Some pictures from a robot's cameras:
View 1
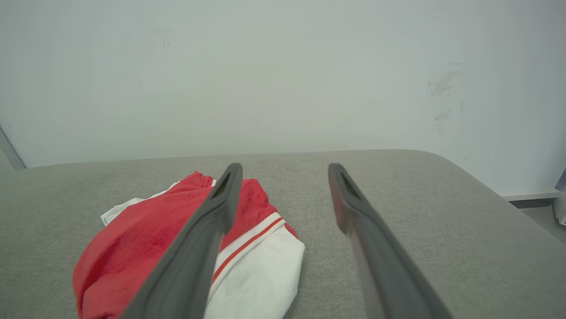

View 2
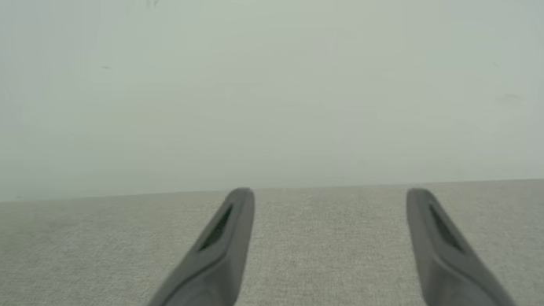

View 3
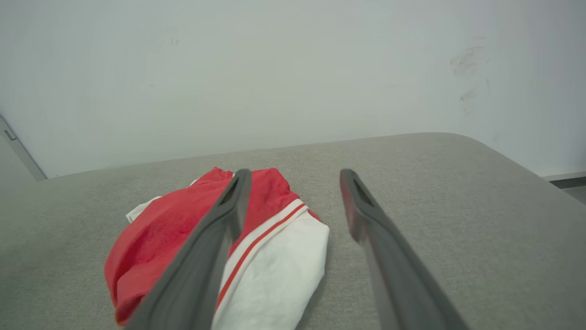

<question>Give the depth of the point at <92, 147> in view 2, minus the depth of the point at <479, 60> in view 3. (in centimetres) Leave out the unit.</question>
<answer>19.3</answer>
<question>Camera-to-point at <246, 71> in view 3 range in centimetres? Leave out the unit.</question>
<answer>59.2</answer>
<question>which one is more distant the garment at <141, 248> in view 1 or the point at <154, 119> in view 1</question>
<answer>point at <154, 119> in view 1</answer>
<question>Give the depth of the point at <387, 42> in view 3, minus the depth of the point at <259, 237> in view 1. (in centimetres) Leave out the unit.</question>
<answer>31.9</answer>
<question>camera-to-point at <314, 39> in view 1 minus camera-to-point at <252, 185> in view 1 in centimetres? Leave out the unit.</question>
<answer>27.4</answer>
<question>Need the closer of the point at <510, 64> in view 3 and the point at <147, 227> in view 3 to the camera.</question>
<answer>point at <147, 227> in view 3</answer>
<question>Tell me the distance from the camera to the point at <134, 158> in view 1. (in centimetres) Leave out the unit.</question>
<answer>70.2</answer>
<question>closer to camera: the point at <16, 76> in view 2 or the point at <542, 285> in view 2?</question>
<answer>point at <542, 285> in view 2</answer>
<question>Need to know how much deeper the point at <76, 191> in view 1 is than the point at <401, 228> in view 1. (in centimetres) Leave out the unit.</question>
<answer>11.0</answer>
